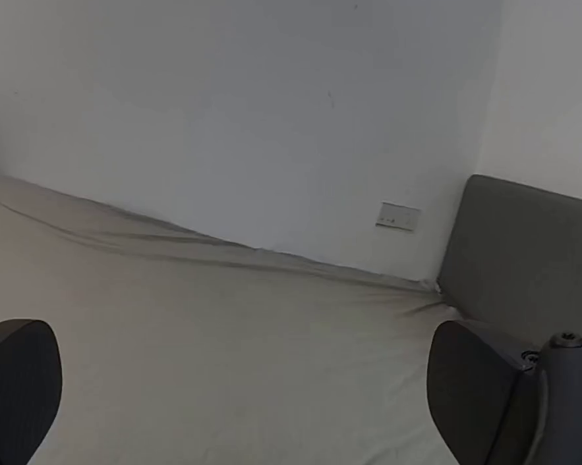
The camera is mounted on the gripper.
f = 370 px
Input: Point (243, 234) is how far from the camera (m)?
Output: 1.505 m
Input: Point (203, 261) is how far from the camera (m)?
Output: 1.244 m
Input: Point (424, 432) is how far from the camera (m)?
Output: 0.679 m
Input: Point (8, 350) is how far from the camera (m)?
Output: 0.068 m
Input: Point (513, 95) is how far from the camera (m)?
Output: 1.242 m
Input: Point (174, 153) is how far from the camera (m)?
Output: 1.400 m
